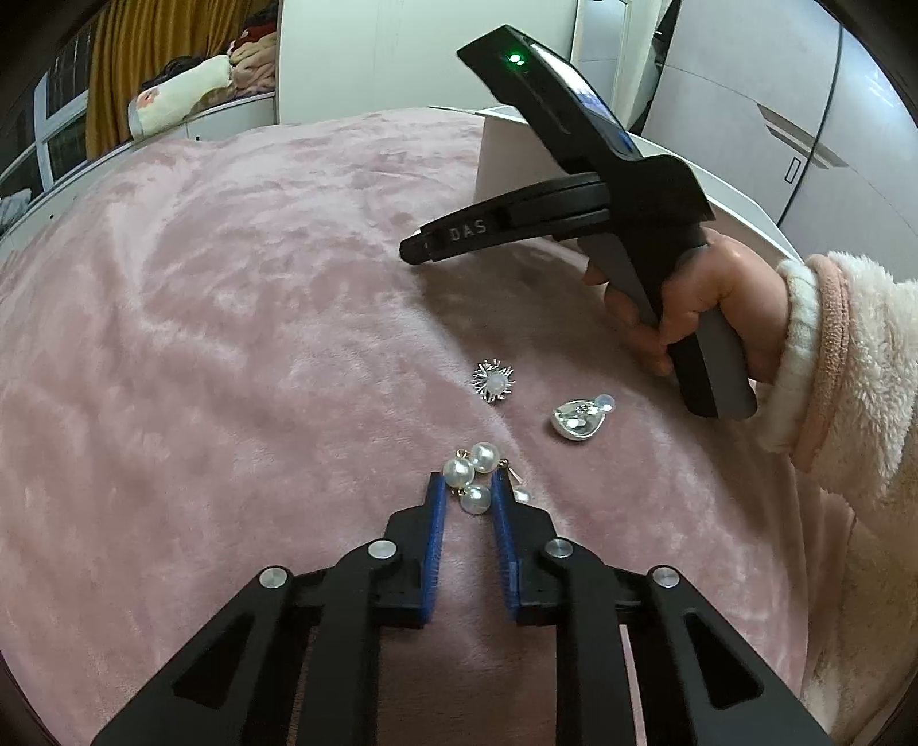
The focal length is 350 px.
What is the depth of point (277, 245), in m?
0.18
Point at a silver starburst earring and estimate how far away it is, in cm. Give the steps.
Pixel: (494, 381)
Edge pixels: (473, 372), (511, 391)
Span in pixels = √((511 − 473)² + (391 − 372)²) = 42 px
Physical span ≈ 1.9 cm
Depth = focal length × physical span ÷ span in pixels = 350 × 1.9 ÷ 42 = 15.8 cm
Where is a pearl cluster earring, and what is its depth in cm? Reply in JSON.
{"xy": [478, 477], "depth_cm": 12.4}
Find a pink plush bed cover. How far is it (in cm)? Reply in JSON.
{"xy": [230, 322], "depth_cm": 13.2}
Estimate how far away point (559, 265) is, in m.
0.24
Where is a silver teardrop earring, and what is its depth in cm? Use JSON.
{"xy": [577, 422], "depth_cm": 14.7}
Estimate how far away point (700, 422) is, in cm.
17.0
